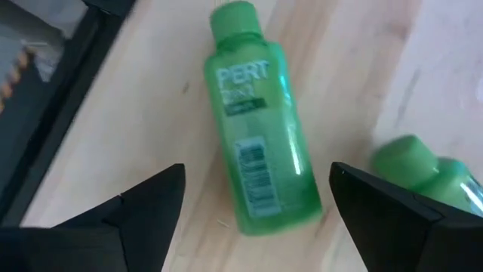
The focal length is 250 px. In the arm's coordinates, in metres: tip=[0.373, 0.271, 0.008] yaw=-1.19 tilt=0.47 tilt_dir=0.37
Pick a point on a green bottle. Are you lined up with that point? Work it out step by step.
Green bottle: pixel (274, 186)
Where the gripper would land: (263, 176)
Error right in the image ≈ 0.003 m
Error up in the image ≈ -0.003 m
Image right, in the arm's axes = (cos(yaw), sin(yaw)) = (cos(-1.19), sin(-1.19)) = (0.372, -0.928)
Image up, in the arm's axes = (-sin(yaw), cos(yaw)) = (0.928, 0.372)
Move = error right × image right + error up × image up = 0.003 × (0.372, -0.928) + (-0.003) × (0.928, 0.372) = (-0.002, -0.004) m
New position = tip + move = (0.373, 0.271) + (-0.002, -0.004) = (0.371, 0.267) m
Distance to move = √((-0.002)² + (-0.004)²) = 0.004 m
Lined up (within 0.02 m)? 0.004 < 0.02, so yes
